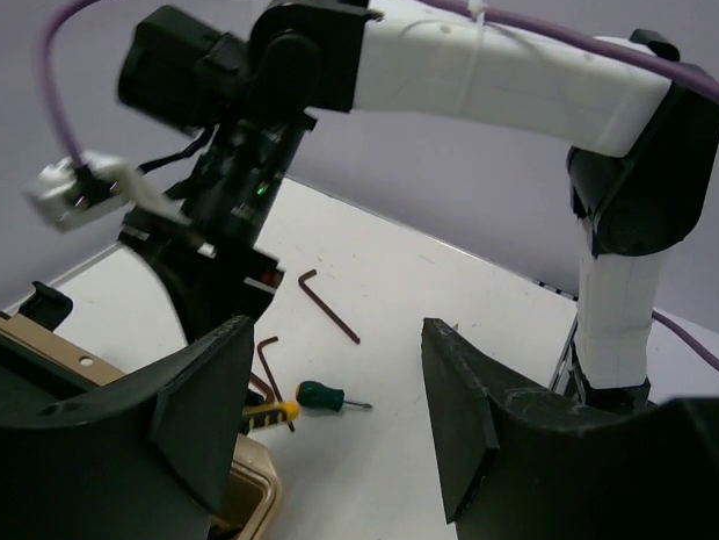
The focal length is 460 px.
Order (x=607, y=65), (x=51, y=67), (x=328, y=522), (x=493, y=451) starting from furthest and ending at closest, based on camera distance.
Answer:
(x=51, y=67), (x=328, y=522), (x=607, y=65), (x=493, y=451)

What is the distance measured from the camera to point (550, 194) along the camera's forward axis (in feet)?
2.431

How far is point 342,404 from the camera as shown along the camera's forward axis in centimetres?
58.8

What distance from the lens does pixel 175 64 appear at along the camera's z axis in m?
0.283

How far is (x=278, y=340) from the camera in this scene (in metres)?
0.654

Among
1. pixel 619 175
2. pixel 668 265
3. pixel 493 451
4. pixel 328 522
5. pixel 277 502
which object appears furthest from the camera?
pixel 668 265

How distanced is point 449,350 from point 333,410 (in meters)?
0.493

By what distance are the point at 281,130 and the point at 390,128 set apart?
560 millimetres

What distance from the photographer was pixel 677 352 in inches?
27.28

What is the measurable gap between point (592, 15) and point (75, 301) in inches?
32.21

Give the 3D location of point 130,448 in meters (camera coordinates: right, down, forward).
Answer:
(-0.035, 0.028, 0.069)

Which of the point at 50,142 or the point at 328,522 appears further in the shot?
the point at 50,142

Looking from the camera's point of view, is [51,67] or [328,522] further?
[51,67]

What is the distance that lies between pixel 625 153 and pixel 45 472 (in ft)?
1.105

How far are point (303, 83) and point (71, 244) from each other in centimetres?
63.6

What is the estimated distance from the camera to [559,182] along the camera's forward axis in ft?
2.362

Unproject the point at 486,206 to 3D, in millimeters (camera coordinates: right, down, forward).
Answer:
(224, -113, 810)

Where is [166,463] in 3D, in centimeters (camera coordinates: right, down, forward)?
(-3.5, 3.5, 8.1)

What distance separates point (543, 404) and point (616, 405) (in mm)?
494

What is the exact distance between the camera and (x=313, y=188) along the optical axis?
0.996 m

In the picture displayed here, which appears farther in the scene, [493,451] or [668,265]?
[668,265]

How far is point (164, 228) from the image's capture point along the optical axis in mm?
276

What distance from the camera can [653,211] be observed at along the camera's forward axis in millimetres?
311
